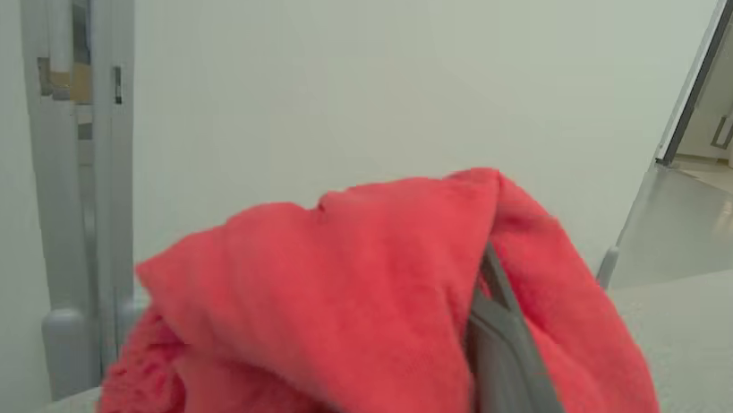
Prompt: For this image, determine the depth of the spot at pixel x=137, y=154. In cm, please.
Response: 49.6 centimetres.

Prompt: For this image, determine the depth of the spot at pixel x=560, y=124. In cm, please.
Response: 71.9 centimetres.

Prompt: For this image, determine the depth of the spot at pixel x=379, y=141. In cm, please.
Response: 59.8 centimetres.

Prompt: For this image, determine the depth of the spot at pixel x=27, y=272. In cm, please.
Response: 50.0 centimetres.

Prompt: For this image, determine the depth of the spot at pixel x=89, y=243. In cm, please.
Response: 51.4 centimetres.

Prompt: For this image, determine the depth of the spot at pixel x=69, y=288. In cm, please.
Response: 52.5 centimetres.

